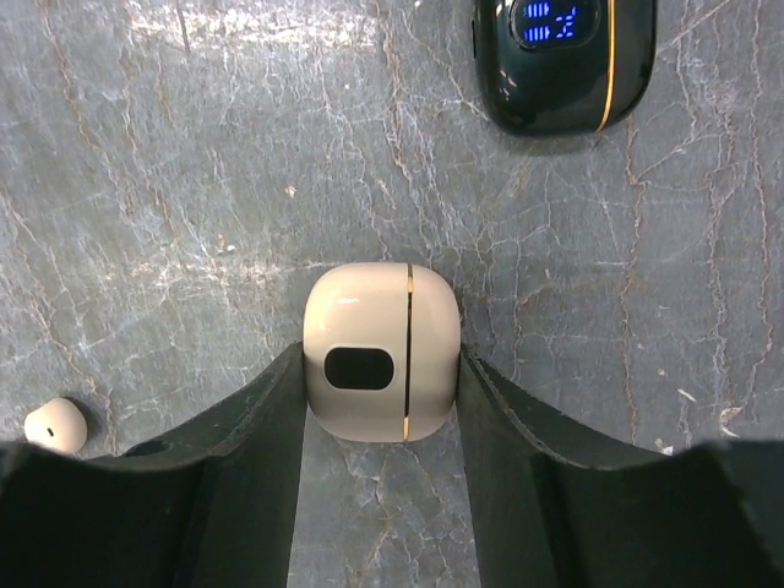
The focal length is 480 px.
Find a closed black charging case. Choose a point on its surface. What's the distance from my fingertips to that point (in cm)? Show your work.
Where the fingertips would meet: pixel (383, 361), depth ~ 14.9 cm
Closed black charging case: pixel (564, 61), depth ~ 11.5 cm
Ahead = object depth - fingertip depth = 11.5 - 14.9 = -3.4 cm
Right of the fingertips ~ 4.4 cm
Down from the fingertips ~ -7.7 cm
Straight-line distance = sqrt(ahead**2 + right**2 + down**2) = sqrt((-3.4)**2 + 4.4**2 + (-7.7)**2) = 9.5 cm
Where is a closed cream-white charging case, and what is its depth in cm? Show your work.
Location: (380, 352)
Edges: (382, 262), (382, 441)
Size in pixels = 441 - 262 = 179 px
Physical size ~ 5.1 cm
Depth = focal length * physical size / size in pixels = 480 * 5.1 / 179 = 13.7 cm
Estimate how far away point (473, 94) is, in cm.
13.7
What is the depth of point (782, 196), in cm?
14.6
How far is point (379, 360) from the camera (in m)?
0.128
